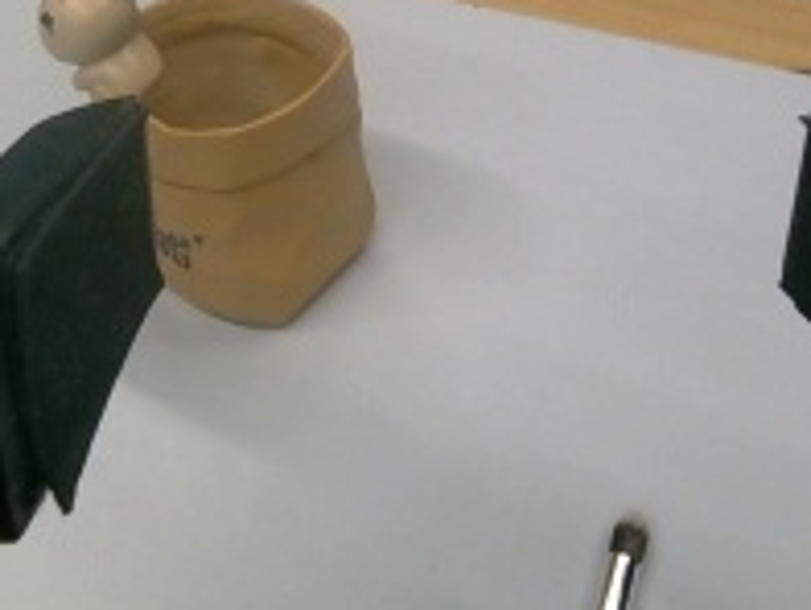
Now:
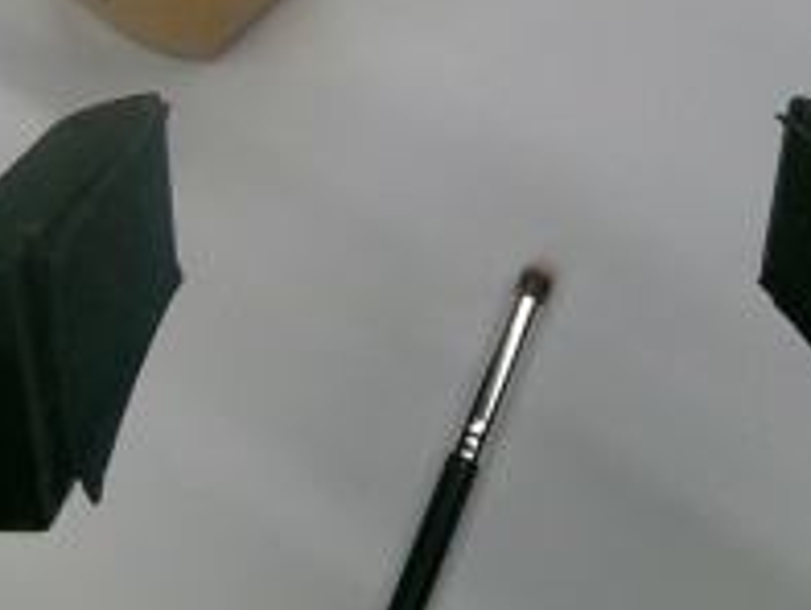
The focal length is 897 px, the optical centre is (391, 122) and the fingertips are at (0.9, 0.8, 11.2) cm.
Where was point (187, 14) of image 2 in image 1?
[263, 279]
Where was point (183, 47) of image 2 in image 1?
[257, 314]
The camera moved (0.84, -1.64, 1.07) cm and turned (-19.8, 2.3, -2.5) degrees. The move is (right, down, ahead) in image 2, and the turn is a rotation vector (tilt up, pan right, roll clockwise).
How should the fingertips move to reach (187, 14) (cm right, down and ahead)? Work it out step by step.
Match in image 1: (263, 279)
Lens distortion: small
Corrected for the turn = (263, 279) rotated by (19.8, -2.3, 2.5) degrees = (226, -41)
Parallax in y = -41 - 14 = -55 px
Pixels from centre = -41 - 122 = -163 px
Depth = (focal length × move down - pixels from centre × move ahead) / parallax = (897 × (-1.64) - (-163) × 1.07) / (-55) = (-1471.08 - (-174.41)) / (-55) = -1296.67 / (-55) = 23.6 cm
Right of the camera = (x - centre x) × depth / focal length = (187 - 391) × 23.6 / 897 = -5.4 cm
Down from the camera = (y - centre y) × depth / focal length = (14 - 122) × 23.6 / 897 = -2.8 cm
From the fingertips = (right, down, depth) - fingertips = (-5.4, -2.8, 23.6) - (0.9, 0.8, 11.2) = (-6.3, -3.6, 12.4) cm
Would closing now pinch that exact spot? no
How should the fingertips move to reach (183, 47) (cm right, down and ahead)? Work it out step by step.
Match in image 1: (257, 314)
Lens distortion: small
Corrected for the turn = (257, 314) rotated by (19.8, -2.3, 2.5) degrees = (220, -6)
Parallax in y = -6 - 47 = -53 px
Pixels from centre = -6 - 122 = -128 px
Depth = (focal length × move down - pixels from centre × move ahead) / parallax = (897 × (-1.64) - (-128) × 1.07) / (-53) = (-1471.08 - (-136.96)) / (-53) = -1334.12 / (-53) = 25.2 cm
Right of the camera = (x - centre x) × depth / focal length = (183 - 391) × 25.2 / 897 = -5.8 cm
Down from the camera = (y - centre y) × depth / focal length = (47 - 122) × 25.2 / 897 = -2.1 cm
From the fingertips = (right, down, depth) - fingertips = (-5.8, -2.1, 25.2) - (0.9, 0.8, 11.2) = (-6.7, -2.9, 14.0) cm
Would closing now pinch that exact spot? no
